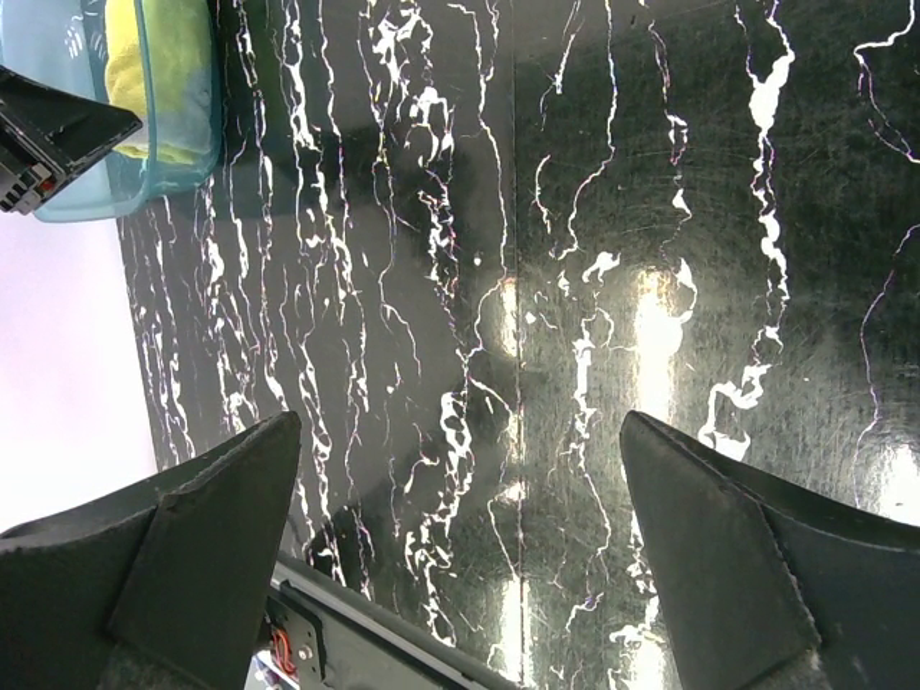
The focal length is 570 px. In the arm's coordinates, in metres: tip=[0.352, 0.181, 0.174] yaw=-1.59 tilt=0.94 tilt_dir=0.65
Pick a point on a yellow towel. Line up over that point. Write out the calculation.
Yellow towel: at (177, 25)
Going straight down, the gripper lands at: (679, 343)
Error right in the image ≈ -0.376 m
Error up in the image ≈ 0.218 m
Image right, in the arm's axes = (cos(yaw), sin(yaw)) = (cos(-1.59), sin(-1.59)) = (-0.019, -1.000)
Image up, in the arm's axes = (-sin(yaw), cos(yaw)) = (1.000, -0.019)
Move = error right × image right + error up × image up = -0.376 × (-0.019, -1.000) + 0.218 × (1.000, -0.019) = (0.225, 0.372) m
Goal = tip + move = (0.352, 0.181) + (0.225, 0.372) = (0.577, 0.553) m
Length of the move = √(0.225² + 0.372²) = 0.435 m
Lined up before moving (within 0.02 m)? 0.435 ≥ 0.02, so no
